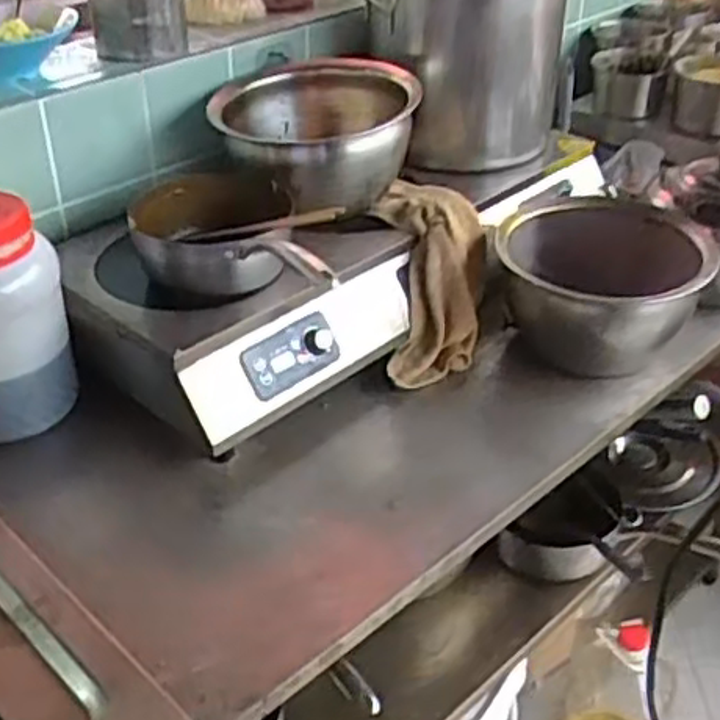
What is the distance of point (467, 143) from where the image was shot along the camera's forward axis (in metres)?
1.371

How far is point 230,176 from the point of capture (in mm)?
1187

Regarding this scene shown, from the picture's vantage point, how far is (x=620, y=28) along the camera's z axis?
167.4cm

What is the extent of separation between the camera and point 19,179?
48.21 inches

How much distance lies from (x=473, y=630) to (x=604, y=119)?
34.80 inches

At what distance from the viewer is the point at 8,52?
1.190 metres

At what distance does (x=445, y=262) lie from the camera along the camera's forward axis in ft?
3.958

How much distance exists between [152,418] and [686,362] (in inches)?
26.73

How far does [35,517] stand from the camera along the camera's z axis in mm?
1117

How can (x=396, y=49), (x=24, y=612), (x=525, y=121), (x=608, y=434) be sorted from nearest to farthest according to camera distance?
(x=24, y=612), (x=608, y=434), (x=396, y=49), (x=525, y=121)

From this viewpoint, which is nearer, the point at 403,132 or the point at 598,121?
the point at 403,132

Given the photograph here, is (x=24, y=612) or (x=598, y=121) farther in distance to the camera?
(x=598, y=121)

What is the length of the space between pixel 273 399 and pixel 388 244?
0.272 m

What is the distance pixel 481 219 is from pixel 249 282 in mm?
362

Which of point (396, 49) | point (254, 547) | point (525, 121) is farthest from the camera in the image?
point (525, 121)

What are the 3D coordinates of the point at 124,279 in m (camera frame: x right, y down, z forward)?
(-0.285, -0.098, 1.142)

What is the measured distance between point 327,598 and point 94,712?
0.954 feet

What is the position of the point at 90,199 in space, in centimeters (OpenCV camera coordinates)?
(-37.2, -22.1, 129.9)

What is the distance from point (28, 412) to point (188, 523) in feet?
0.866

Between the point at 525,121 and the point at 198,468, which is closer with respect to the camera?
the point at 198,468

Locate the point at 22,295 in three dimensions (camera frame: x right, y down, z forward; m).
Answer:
(-0.386, -0.074, 1.079)

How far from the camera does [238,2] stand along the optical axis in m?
1.406

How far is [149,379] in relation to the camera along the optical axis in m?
1.109
